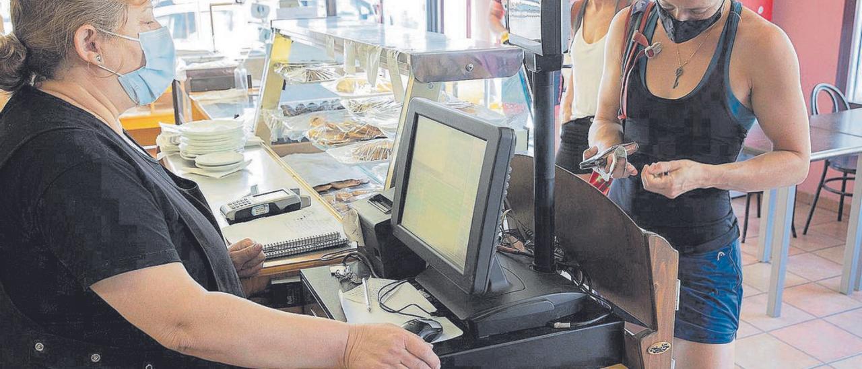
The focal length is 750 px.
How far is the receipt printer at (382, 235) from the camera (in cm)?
158.8
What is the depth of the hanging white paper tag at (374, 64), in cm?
213.9
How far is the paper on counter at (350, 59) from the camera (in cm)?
228.3
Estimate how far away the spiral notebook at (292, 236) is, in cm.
201.2
